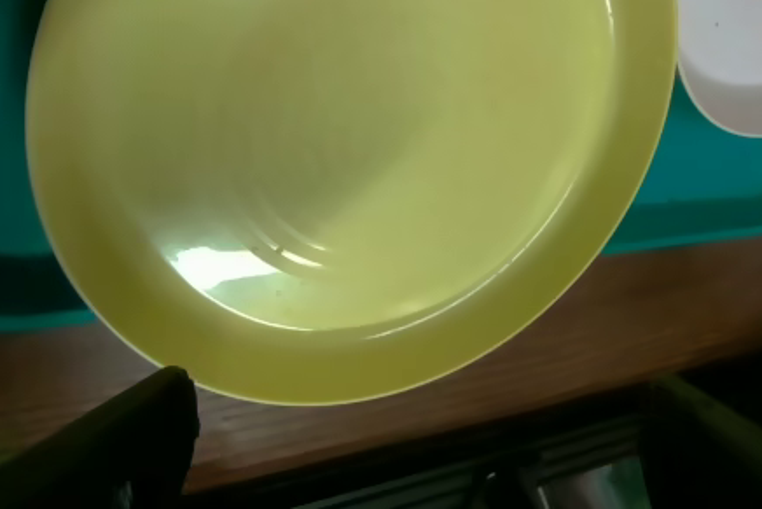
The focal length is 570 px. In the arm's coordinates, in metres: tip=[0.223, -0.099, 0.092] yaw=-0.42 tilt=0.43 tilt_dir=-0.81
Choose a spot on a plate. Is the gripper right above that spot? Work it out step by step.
Plate: at (355, 60)
Spot straight below the gripper: (292, 137)
Gap right in the picture ≈ 0.021 m
Gap up in the picture ≈ 0.020 m
Picture right, in the arm's axes = (cos(yaw), sin(yaw)) = (cos(-0.42), sin(-0.42)) = (0.913, -0.408)
Picture up, in the arm's axes = (-sin(yaw), cos(yaw)) = (0.408, 0.913)
Move = gap right × picture right + gap up × picture up = 0.021 × (0.913, -0.408) + 0.020 × (0.408, 0.913) = (0.027, 0.010) m
New position = tip + move = (0.223, -0.099) + (0.027, 0.010) = (0.250, -0.089) m
Distance to move = √(0.027² + 0.010²) = 0.029 m
Lined up (within 0.02 m)? 0.029 ≥ 0.02, so no
